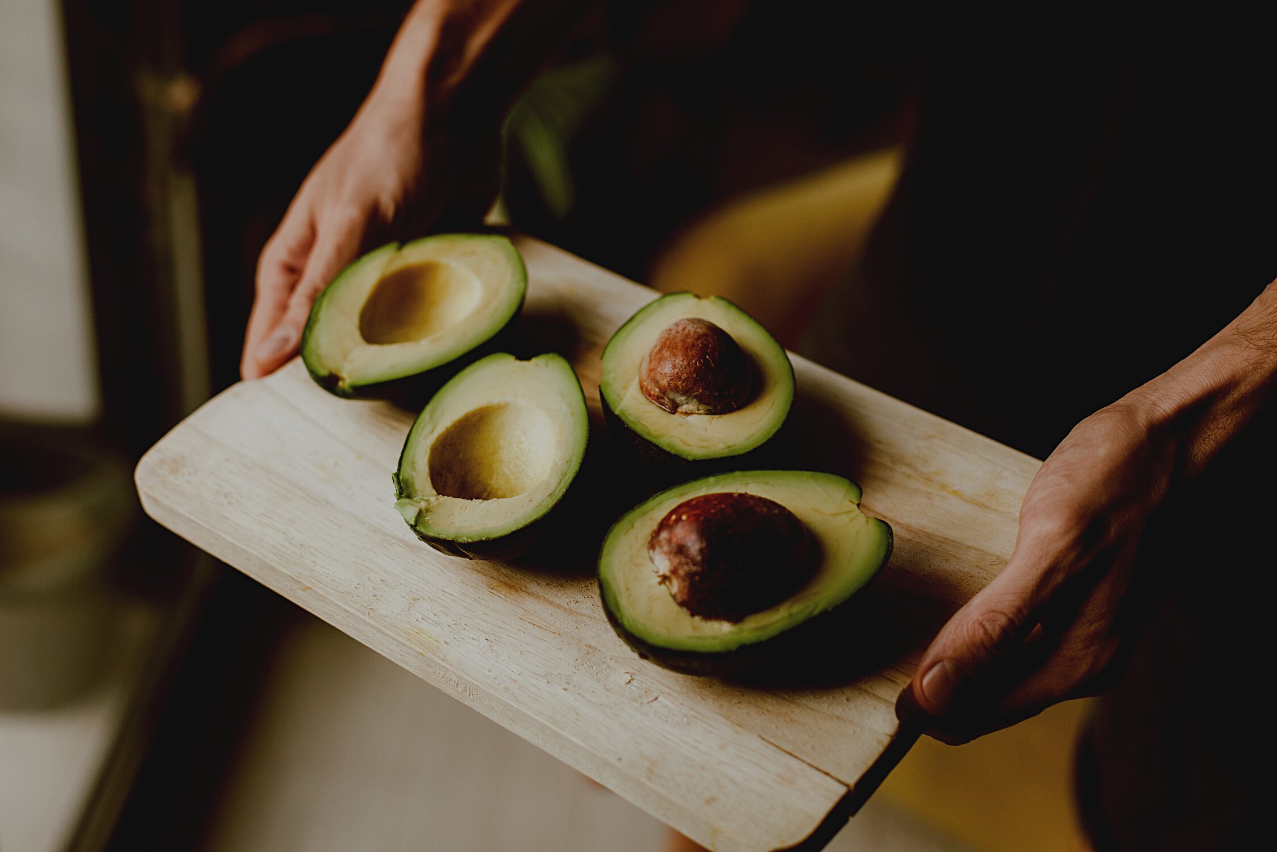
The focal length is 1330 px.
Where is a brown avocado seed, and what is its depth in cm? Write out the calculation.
Pixel: (731, 554)
Edge pixels: (648, 553), (811, 554)
Apparent size = √((811 - 648)² + (554 - 553)²) = 163 px
Physical size ≈ 5.2 cm
Depth = focal length × physical size / apparent size = 1330 × 5.2 / 163 = 42.4 cm
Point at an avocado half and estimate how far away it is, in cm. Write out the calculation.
Pixel: (768, 626)
Edge pixels: (609, 619), (885, 524)
Apparent size = √((885 - 609)² + (619 - 524)²) = 292 px
Physical size ≈ 9.4 cm
Depth = focal length × physical size / apparent size = 1330 × 9.4 / 292 = 42.8 cm
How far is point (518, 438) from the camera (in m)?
0.491
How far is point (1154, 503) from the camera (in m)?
0.434
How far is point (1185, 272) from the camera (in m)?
0.564
